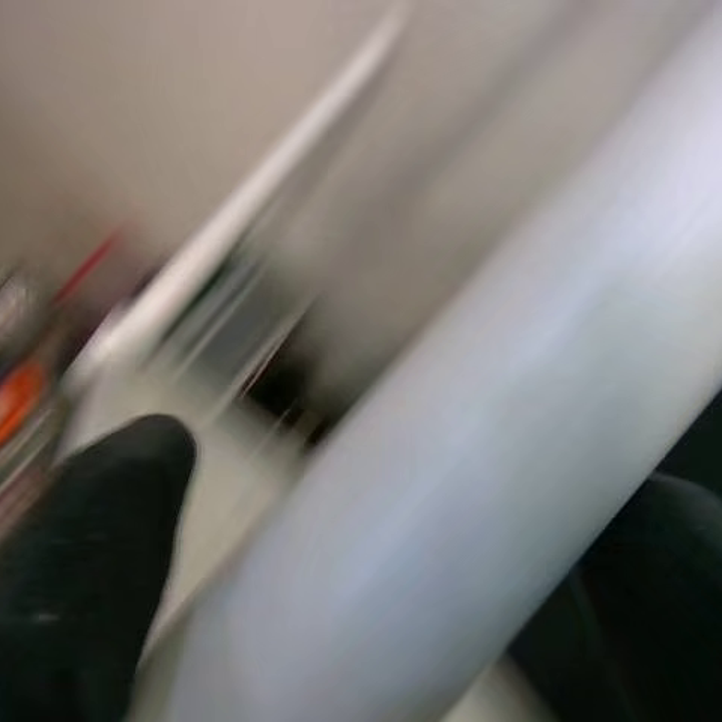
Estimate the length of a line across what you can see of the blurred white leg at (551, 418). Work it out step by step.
Actual size ≈ 3.3 cm
Endpoints: (435, 321), (635, 489)
Size in the image = √((635 − 435)² + (489 − 321)²) = 261 px
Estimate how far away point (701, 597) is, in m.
0.067
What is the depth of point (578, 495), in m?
0.072
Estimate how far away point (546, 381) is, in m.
0.070
